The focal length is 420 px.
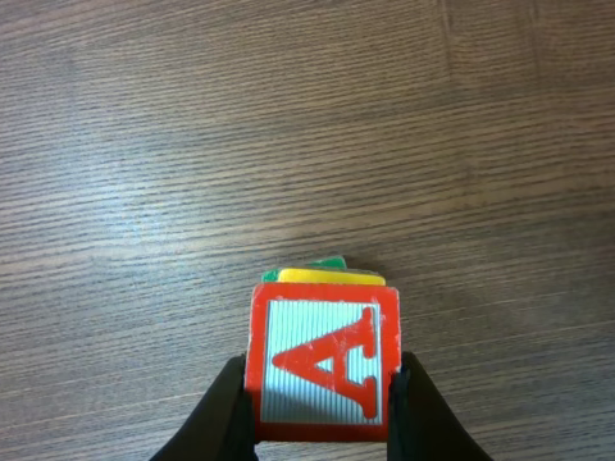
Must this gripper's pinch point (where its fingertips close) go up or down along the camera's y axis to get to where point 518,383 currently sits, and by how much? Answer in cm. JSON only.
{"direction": "down", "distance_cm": 2.9}

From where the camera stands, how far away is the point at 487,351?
0.552 ft

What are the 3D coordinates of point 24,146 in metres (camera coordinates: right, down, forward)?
(-0.125, -0.037, 0.189)

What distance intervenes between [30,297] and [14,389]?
41mm

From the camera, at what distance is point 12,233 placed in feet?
0.618

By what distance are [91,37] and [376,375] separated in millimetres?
190

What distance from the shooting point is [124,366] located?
0.597 ft

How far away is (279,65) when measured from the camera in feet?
0.589

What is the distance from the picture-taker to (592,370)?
6.45 inches

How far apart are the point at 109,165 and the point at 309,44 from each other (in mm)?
102

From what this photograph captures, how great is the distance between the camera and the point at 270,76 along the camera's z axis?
7.08 inches

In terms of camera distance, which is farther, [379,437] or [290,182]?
[290,182]

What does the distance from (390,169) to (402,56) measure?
1.91 inches

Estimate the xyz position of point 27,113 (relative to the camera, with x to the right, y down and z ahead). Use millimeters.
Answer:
(-124, -52, 189)

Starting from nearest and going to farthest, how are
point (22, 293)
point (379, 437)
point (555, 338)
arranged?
1. point (379, 437)
2. point (555, 338)
3. point (22, 293)

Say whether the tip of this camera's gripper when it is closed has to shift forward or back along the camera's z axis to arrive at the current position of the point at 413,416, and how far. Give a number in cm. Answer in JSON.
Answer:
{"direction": "back", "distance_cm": 2.8}

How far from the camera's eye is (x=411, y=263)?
17.2 cm

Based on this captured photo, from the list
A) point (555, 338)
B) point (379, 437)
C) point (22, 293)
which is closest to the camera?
point (379, 437)

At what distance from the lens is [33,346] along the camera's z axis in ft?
0.610

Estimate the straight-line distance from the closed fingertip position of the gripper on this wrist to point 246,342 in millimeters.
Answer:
89

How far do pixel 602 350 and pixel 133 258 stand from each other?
0.659 feet

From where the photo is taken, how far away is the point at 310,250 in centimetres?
17.6

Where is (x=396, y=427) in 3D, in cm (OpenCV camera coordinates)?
(1.7, 3.7, 7.7)

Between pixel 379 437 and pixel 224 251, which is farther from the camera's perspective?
pixel 224 251

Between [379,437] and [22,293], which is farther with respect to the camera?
[22,293]

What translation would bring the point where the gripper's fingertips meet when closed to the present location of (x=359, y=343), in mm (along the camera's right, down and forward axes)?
(7, -11, -10)

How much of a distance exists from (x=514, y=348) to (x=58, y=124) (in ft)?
0.717
